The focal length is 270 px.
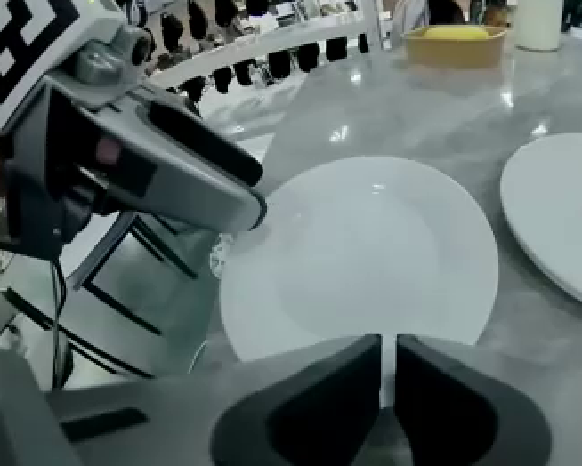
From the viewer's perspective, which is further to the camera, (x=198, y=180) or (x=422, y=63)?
(x=422, y=63)

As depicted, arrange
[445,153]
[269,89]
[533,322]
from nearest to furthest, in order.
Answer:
[533,322]
[445,153]
[269,89]

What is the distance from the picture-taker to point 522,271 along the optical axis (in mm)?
103

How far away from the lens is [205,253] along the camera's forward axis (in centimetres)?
155.4

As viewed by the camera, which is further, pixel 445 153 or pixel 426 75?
pixel 426 75

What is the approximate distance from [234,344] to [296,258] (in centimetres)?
6.0

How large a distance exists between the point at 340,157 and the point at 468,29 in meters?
0.33

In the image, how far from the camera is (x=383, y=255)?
0.476 feet

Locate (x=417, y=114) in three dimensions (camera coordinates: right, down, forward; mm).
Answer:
(127, -127, 243)

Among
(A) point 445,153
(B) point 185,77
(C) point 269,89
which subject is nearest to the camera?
(A) point 445,153

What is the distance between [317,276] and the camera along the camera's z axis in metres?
0.16

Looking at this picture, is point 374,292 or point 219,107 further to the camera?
point 219,107

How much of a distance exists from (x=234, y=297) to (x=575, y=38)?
2.584 ft

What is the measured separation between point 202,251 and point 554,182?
5.281ft

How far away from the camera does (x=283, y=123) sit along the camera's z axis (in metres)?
0.34

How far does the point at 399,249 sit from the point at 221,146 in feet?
0.51

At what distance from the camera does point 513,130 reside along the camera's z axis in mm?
169

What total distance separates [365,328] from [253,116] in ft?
5.57

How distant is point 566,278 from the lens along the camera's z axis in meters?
0.08

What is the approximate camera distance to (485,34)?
0.828 ft

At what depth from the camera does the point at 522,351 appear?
83 millimetres

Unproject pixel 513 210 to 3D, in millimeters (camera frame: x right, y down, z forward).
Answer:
(118, -10, 110)

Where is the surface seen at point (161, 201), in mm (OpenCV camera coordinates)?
(-63, -14, 133)
